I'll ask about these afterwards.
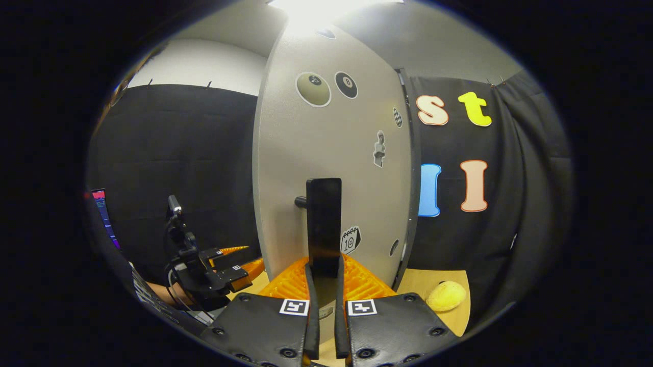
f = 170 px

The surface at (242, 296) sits 61mm from the camera.
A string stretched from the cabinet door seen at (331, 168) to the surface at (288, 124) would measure 63mm.
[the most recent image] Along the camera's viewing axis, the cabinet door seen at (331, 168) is 158mm out.
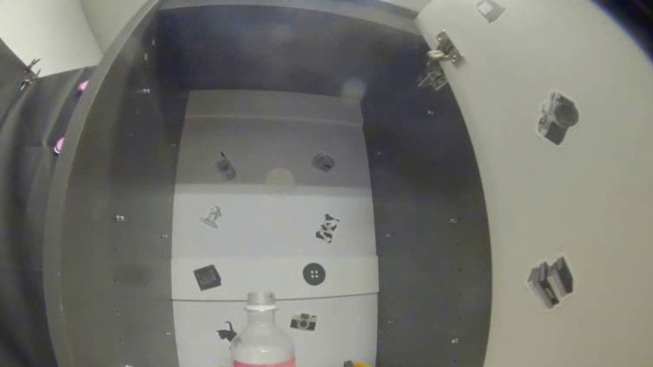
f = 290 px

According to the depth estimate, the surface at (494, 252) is 238mm from the camera.
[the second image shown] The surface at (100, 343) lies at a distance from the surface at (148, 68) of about 344mm.
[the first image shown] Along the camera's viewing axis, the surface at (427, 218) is 609mm out.
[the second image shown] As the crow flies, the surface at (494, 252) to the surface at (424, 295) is 154mm.
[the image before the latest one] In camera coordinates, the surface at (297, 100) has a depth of 132mm.
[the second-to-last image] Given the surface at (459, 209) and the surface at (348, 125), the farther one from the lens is the surface at (459, 209).
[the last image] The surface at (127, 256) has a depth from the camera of 226mm.
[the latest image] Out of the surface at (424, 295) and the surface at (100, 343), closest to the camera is the surface at (100, 343).
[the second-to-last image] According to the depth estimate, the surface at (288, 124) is 128mm from the camera.
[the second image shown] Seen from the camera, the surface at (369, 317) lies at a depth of 448mm.
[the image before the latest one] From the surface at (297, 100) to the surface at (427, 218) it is 712mm.
